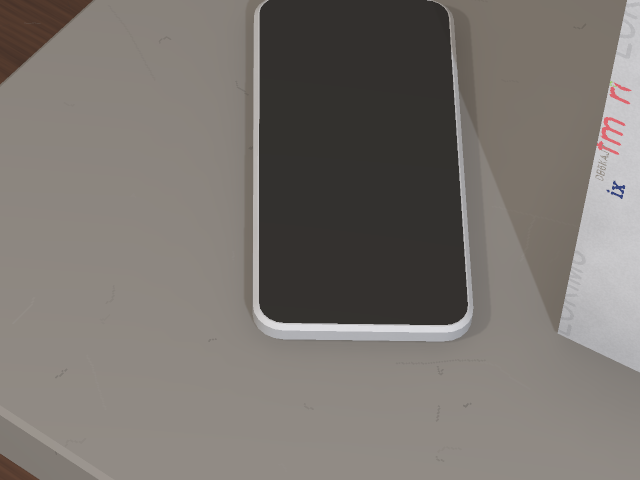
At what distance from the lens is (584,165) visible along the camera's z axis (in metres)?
0.844

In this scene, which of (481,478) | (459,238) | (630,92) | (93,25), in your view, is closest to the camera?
(630,92)

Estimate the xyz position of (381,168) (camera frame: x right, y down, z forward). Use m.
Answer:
(0.022, -0.025, 0.828)

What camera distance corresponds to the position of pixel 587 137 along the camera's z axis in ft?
2.796

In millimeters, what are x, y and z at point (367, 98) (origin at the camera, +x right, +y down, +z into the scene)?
(17, -51, 848)

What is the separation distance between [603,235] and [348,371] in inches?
3.91

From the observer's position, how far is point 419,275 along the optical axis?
800 mm

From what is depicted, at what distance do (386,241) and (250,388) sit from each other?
7.3 cm

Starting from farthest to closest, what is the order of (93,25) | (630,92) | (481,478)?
(93,25), (481,478), (630,92)

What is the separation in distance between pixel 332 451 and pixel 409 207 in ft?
0.327

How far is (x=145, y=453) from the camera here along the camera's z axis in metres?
0.761

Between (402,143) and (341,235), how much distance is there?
4.8cm

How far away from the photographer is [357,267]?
0.801 meters

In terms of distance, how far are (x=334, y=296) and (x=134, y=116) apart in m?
0.111

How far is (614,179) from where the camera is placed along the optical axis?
2.379 feet

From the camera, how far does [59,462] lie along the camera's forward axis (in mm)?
766

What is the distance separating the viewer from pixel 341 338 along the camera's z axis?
789 millimetres

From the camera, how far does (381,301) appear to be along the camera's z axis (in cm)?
79.2

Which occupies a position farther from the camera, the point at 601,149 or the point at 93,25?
the point at 93,25

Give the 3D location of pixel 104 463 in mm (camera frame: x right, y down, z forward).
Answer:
(-69, 72, 758)

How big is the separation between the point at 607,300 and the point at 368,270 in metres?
0.084

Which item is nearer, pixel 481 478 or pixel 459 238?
pixel 481 478
